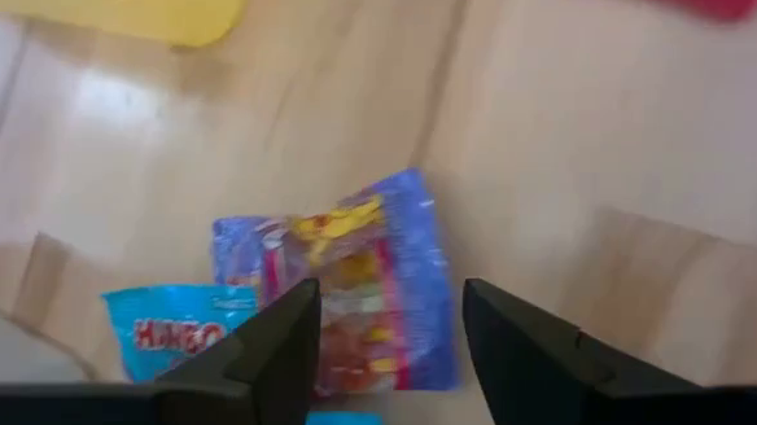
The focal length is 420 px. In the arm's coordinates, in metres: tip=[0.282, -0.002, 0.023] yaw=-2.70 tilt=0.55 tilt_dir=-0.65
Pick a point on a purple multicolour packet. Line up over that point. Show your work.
Purple multicolour packet: at (351, 277)
Where the gripper would land: (408, 293)
Gap right in the image ≈ -0.018 m
Gap up in the image ≈ 0.005 m
Image right, in the arm's axes = (cos(yaw), sin(yaw)) = (cos(-2.70), sin(-2.70)) = (-0.904, -0.427)
Image up, in the arm's axes = (-sin(yaw), cos(yaw)) = (0.427, -0.904)
Move = gap right × image right + gap up × image up = -0.018 × (-0.904, -0.427) + 0.005 × (0.427, -0.904) = (0.018, 0.003) m
Goal = tip + move = (0.282, -0.002) + (0.018, 0.003) = (0.300, 0.001) m
Distance to move = √(0.018² + 0.003²) = 0.018 m
Lined up to begin with (within 0.02 m)? 0.018 < 0.02, so yes
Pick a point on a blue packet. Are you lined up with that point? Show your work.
Blue packet: at (170, 336)
Where the gripper would land: (408, 293)
Gap right in the image ≈ -0.085 m
Gap up in the image ≈ -0.016 m
Image right, in the arm's axes = (cos(yaw), sin(yaw)) = (cos(-2.70), sin(-2.70)) = (-0.904, -0.427)
Image up, in the arm's axes = (-sin(yaw), cos(yaw)) = (0.427, -0.904)
Move = gap right × image right + gap up × image up = -0.085 × (-0.904, -0.427) + (-0.016) × (0.427, -0.904) = (0.070, 0.051) m
Goal = tip + move = (0.282, -0.002) + (0.070, 0.051) = (0.352, 0.049) m
Distance to move = √(0.070² + 0.051²) = 0.087 m
Lined up (within 0.02 m)? 0.087 ≥ 0.02, so no
